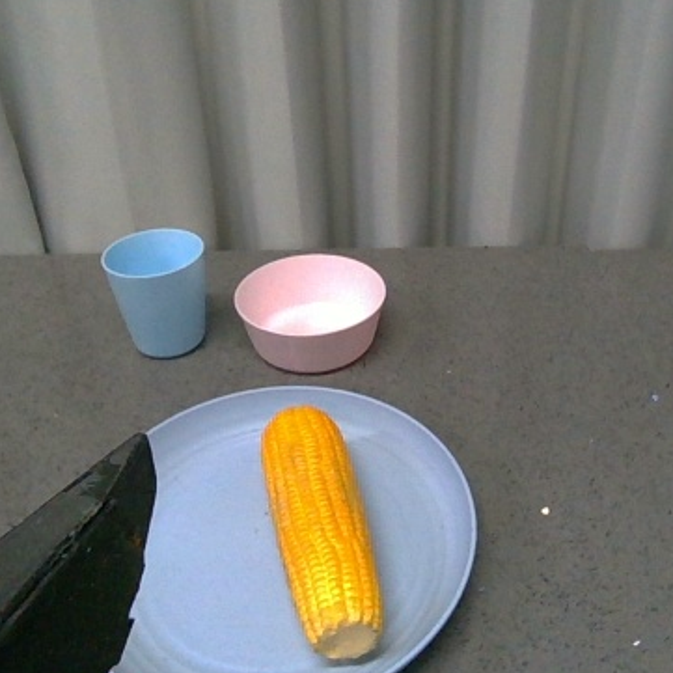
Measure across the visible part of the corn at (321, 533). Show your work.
Physical size ≈ 4.7 cm
Edges: (277, 543), (366, 523)
Size in the image = √((366 - 277)² + (543 - 523)²) = 91 px
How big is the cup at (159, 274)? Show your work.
Physical size ≈ 10.6 cm
Edges: (145, 231), (186, 353)
Size in the image = √((186 - 145)² + (353 - 231)²) = 129 px
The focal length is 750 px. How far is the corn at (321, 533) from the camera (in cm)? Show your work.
Distance from the camera = focal length × physical size / size in the image = 750 × 4.7 / 91 = 38.7 cm
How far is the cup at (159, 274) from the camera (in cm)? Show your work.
Distance from the camera = focal length × physical size / size in the image = 750 × 10.6 / 129 = 61.6 cm
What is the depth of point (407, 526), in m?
0.425
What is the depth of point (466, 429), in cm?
50.9
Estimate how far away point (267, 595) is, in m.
0.391
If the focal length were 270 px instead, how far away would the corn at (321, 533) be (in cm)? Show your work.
Distance from the camera = focal length × physical size / size in the image = 270 × 4.7 / 91 = 13.9 cm
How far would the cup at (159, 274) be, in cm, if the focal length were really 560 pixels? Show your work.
Distance from the camera = focal length × physical size / size in the image = 560 × 10.6 / 129 = 46.0 cm
